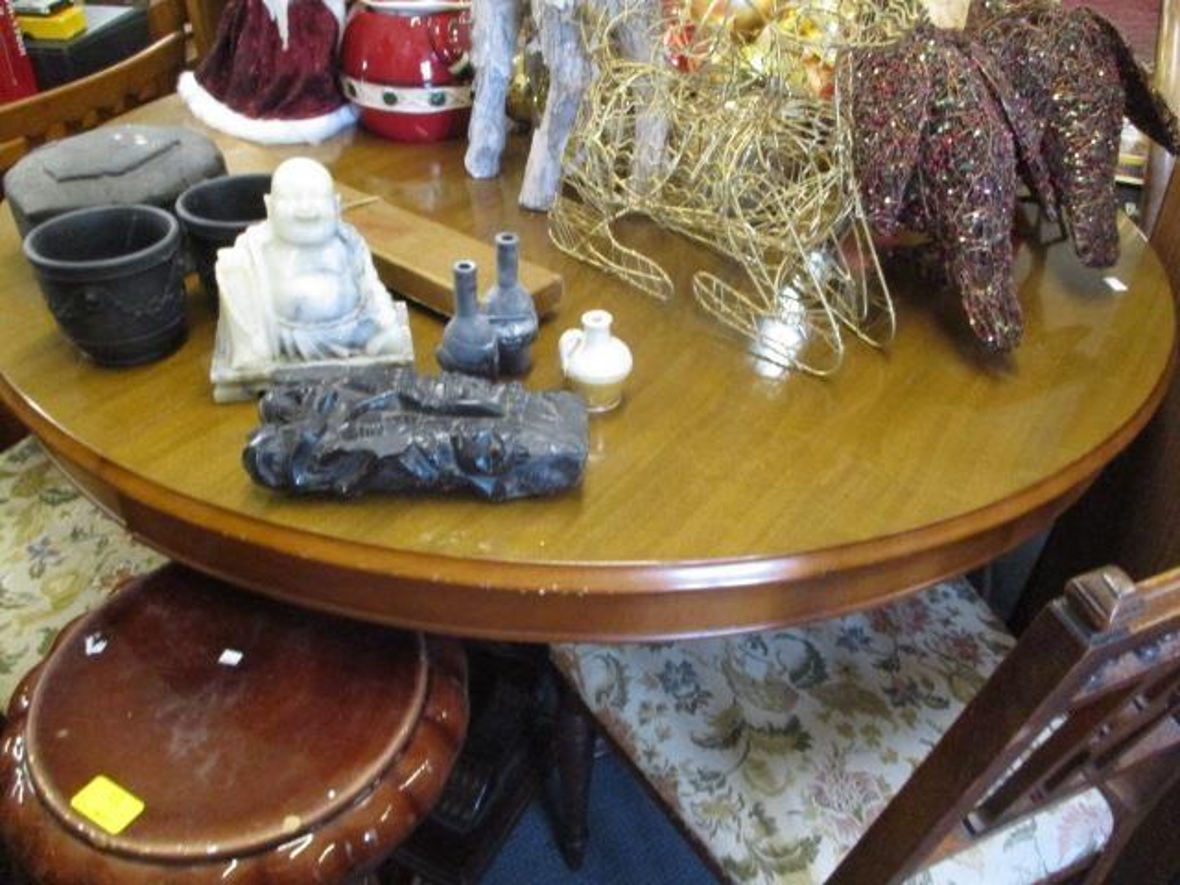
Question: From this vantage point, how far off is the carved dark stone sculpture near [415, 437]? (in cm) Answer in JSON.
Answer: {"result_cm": 104.2}

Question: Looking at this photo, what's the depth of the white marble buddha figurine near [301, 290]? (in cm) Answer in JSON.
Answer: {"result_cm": 112.0}

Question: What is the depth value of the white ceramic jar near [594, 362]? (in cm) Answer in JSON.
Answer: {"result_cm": 113.6}

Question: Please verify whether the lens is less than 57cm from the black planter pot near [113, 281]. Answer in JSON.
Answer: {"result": false}

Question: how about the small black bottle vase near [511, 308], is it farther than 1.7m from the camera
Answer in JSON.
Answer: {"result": false}

